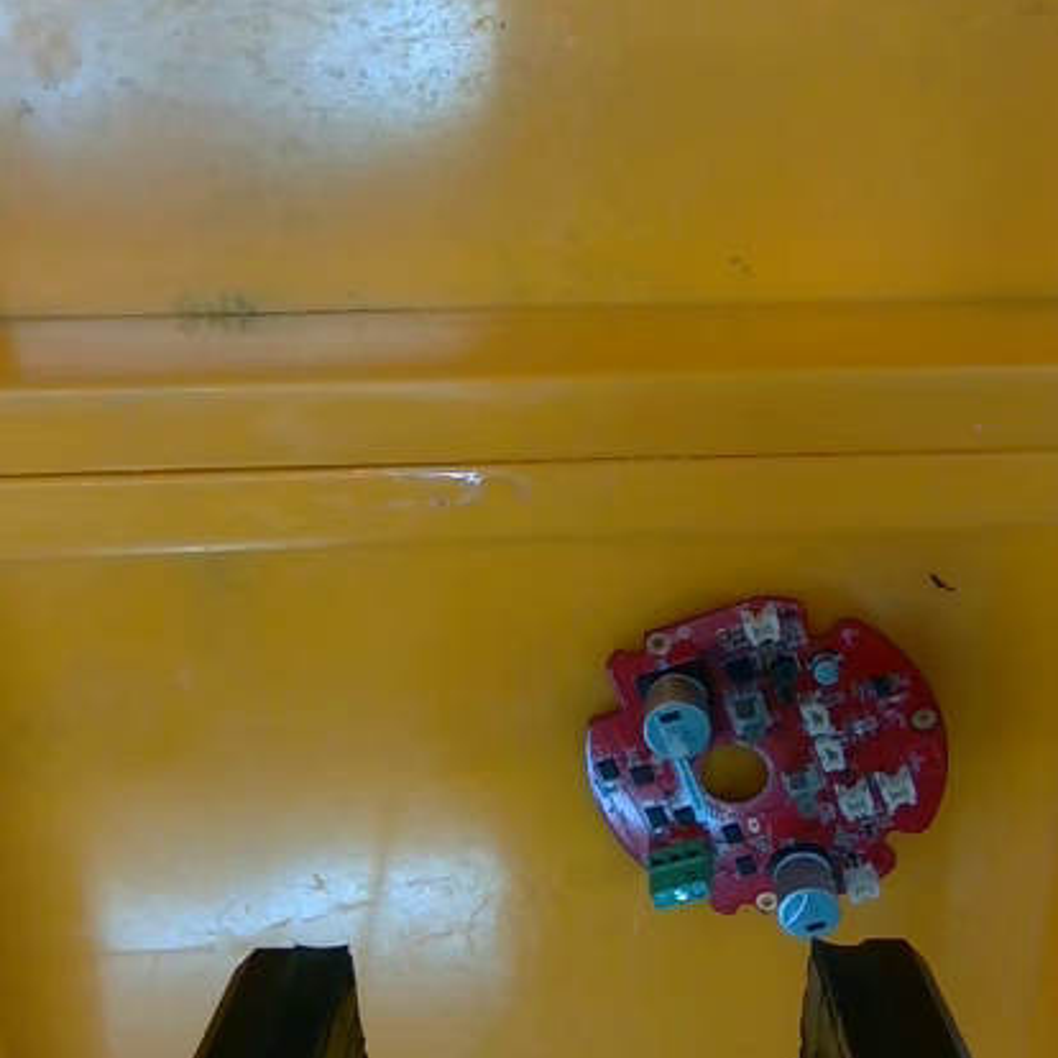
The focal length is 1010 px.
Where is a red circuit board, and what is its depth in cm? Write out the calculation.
Location: (844, 739)
Endpoints: (588, 771), (944, 733)
Size in pixels = √((944 - 588)² + (771 - 733)²) = 358 px
Real size ≈ 9.2 cm
Distance from the camera = focal length × real size / size in pixels = 1010 × 9.2 / 358 = 26.0 cm
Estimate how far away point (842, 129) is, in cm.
22.4
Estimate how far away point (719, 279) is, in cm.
23.2
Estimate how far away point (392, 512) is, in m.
0.179
